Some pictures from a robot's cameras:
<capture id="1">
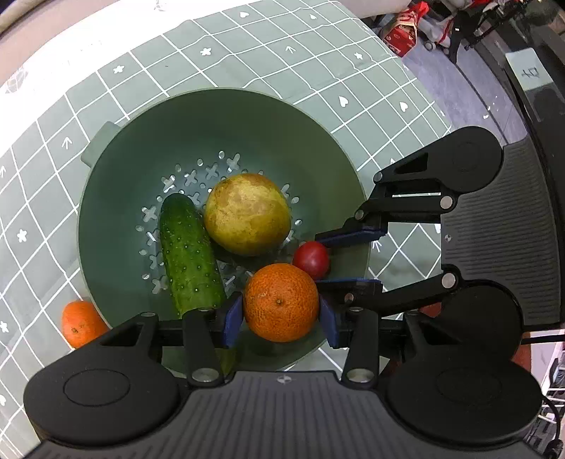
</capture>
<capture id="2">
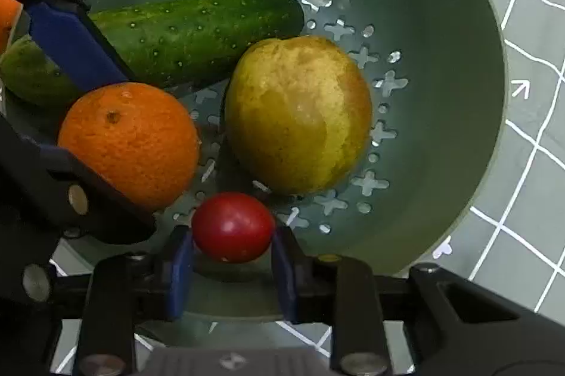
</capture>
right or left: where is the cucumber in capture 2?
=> Left.
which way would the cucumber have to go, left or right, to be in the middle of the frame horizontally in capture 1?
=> Right.
